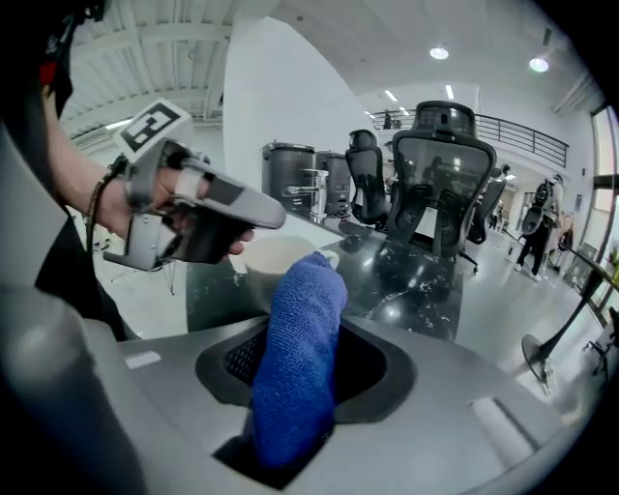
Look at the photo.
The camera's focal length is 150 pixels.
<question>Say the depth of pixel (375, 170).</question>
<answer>About 1.040 m</answer>
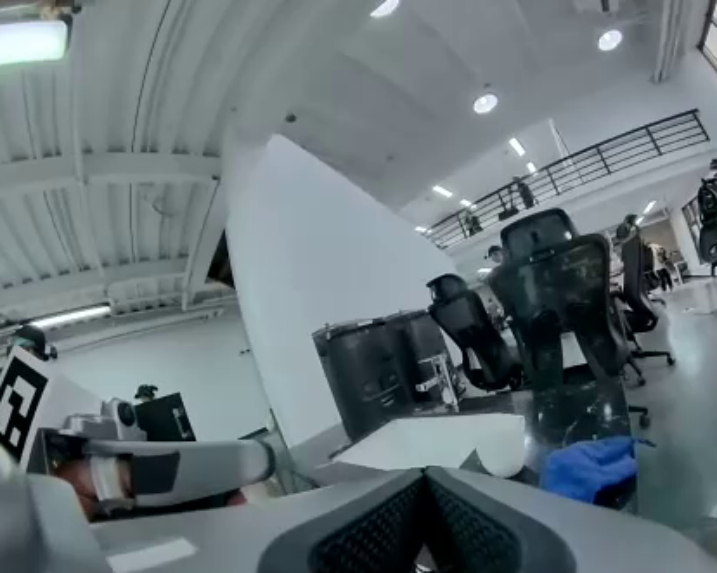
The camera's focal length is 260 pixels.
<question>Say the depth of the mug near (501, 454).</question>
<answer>About 0.284 m</answer>
